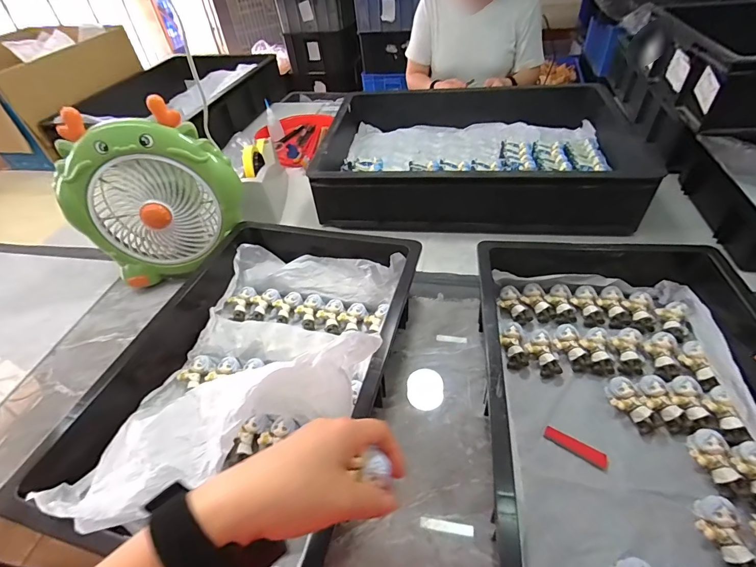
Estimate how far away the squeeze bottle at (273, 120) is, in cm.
104.6
